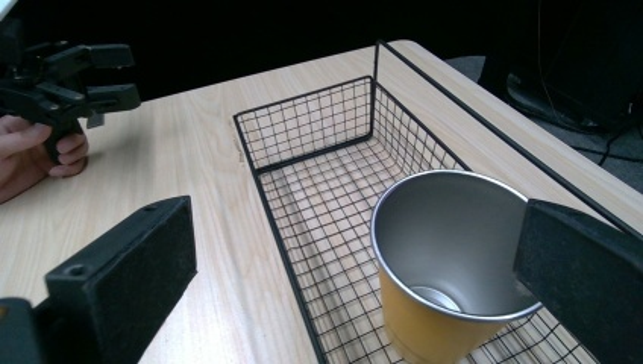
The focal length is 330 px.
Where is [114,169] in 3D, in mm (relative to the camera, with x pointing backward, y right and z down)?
(-388, -244, -15)

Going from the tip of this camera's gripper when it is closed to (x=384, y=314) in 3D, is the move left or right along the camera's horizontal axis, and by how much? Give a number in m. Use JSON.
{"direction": "right", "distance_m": 0.030}

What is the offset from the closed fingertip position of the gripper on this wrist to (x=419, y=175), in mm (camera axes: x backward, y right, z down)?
(-71, 46, -10)

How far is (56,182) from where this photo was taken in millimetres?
377

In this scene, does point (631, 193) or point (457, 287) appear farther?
point (631, 193)

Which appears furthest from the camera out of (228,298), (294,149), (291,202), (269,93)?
(269,93)

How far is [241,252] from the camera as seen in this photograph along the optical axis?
29.4 centimetres

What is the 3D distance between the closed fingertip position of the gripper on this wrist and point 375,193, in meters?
0.222

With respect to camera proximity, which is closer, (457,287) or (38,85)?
(457,287)

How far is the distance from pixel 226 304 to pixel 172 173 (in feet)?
0.597

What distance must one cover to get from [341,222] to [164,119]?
0.304 m

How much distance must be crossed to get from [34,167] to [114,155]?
7.9cm

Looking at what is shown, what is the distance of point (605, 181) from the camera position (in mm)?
320

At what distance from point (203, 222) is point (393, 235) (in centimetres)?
19.6

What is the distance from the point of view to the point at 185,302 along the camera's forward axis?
26.4 centimetres

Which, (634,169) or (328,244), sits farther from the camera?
(634,169)

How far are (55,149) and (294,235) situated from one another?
287 mm

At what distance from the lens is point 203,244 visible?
30.3 cm

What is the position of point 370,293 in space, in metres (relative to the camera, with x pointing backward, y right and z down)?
(-0.260, 0.039, 0.088)

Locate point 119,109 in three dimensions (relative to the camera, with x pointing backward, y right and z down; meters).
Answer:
(-0.319, -0.197, -0.070)

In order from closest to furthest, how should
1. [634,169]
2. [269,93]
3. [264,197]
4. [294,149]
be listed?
[264,197] < [294,149] < [269,93] < [634,169]

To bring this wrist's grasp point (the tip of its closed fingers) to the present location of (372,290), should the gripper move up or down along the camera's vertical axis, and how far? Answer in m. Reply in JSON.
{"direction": "down", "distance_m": 0.080}

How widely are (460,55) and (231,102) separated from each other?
1491 mm

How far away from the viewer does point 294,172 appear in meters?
0.359

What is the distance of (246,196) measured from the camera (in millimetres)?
341

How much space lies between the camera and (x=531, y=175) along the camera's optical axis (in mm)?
332

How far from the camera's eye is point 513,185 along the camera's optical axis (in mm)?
325
